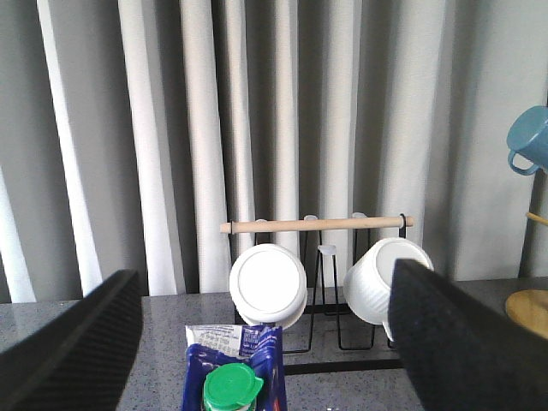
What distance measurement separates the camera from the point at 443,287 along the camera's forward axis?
90 millimetres

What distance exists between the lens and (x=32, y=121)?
63.3 cm

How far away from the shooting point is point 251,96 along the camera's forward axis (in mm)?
601

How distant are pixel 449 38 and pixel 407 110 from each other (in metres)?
0.12

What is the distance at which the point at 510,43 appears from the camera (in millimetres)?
619

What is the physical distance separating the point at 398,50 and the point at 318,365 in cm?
43.8

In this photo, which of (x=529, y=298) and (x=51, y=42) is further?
(x=529, y=298)

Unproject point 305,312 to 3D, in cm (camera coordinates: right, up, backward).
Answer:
(4.6, -19.0, -63.6)

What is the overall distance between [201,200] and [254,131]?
13.3 centimetres

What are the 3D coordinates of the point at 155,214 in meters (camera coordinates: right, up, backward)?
(-0.185, -0.043, -0.653)

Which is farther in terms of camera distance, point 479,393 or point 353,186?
point 353,186

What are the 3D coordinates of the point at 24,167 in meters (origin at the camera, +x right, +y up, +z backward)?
(-0.377, 0.029, -0.638)

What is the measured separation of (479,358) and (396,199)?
0.61 meters

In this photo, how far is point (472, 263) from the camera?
73.6 centimetres

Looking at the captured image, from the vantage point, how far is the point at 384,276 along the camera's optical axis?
46.8 cm

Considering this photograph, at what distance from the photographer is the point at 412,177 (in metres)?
0.65

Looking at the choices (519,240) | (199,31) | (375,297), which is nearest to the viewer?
(375,297)

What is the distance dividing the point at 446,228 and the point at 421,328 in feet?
2.30

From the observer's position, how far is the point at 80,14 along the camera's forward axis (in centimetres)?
57.9

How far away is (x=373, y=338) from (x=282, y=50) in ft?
1.32

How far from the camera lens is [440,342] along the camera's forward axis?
0.278 feet

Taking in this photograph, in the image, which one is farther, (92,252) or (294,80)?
(92,252)

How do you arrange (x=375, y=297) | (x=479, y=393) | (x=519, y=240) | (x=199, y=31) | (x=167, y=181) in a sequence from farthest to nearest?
(x=519, y=240) → (x=167, y=181) → (x=199, y=31) → (x=375, y=297) → (x=479, y=393)
